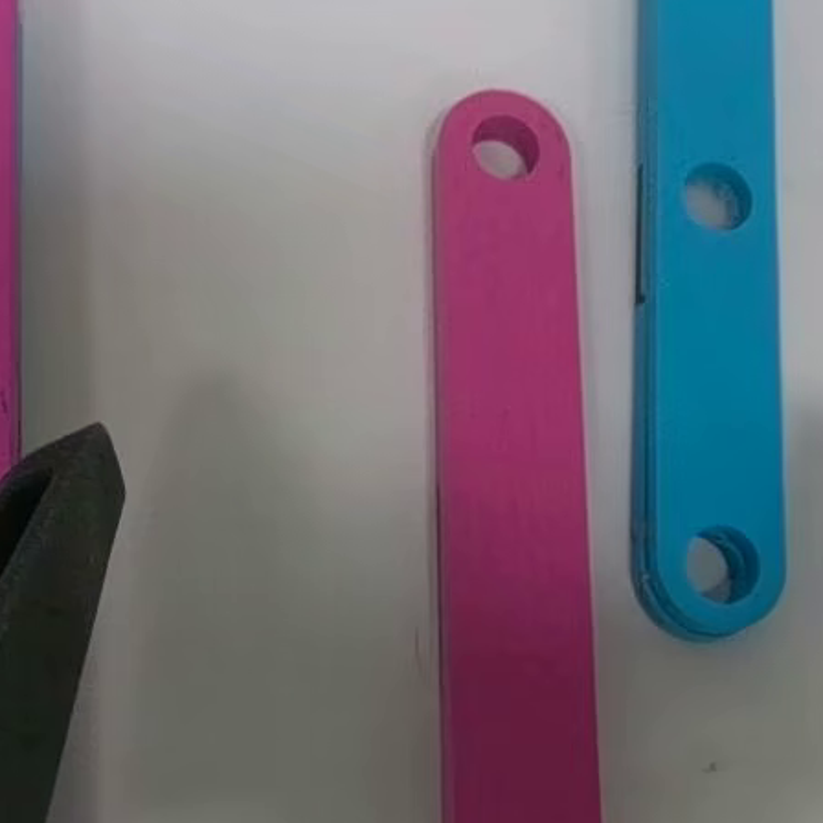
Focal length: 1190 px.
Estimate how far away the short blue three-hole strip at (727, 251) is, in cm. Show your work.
Real size ≈ 2.0 cm
Endpoints: (636, 251), (777, 251)
Size in pixels = 777 - 636 = 141 px
Distance from the camera = focal length · real size / size in pixels = 1190 · 2.0 / 141 = 16.9 cm
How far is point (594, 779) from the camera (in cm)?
14.0
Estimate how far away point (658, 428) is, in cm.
15.2
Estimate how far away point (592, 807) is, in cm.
13.9
